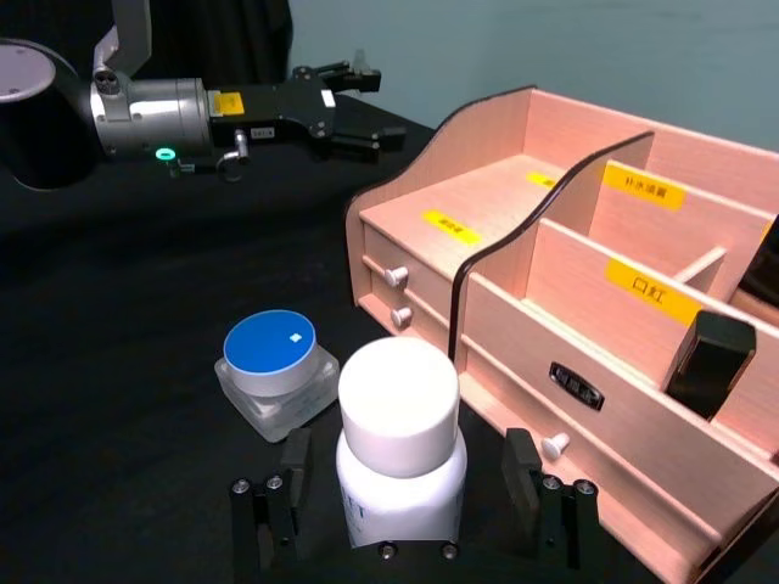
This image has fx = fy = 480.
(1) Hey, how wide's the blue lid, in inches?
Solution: 2.1 inches.
